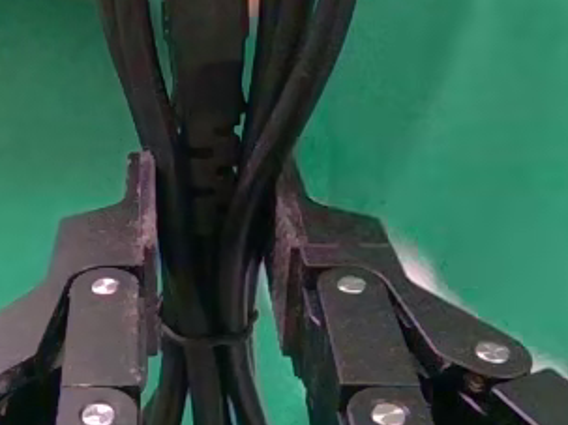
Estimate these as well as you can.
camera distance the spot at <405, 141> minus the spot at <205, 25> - 20 centimeters.
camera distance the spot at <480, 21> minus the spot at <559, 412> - 24 centimeters.
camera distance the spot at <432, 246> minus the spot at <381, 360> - 23 centimeters.
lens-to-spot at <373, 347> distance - 11 centimeters.
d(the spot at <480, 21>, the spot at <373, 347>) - 26 centimeters.
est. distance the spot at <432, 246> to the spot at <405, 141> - 4 centimeters.
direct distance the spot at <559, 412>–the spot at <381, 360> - 2 centimeters.
